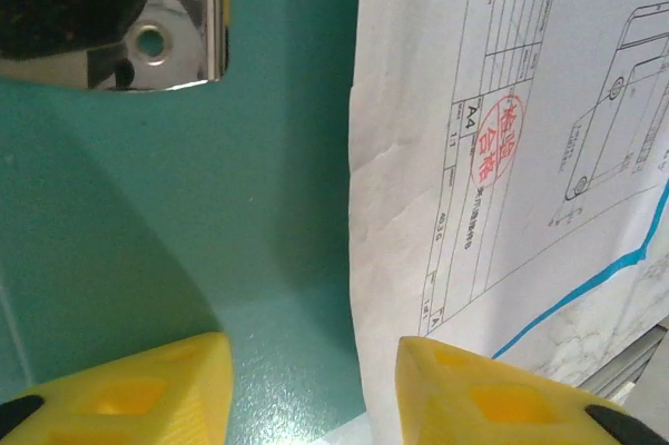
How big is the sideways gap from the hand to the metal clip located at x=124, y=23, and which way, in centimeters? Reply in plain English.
Measured sideways from the fingers, the position of the metal clip located at x=124, y=23 is 2.6 centimeters to the left.
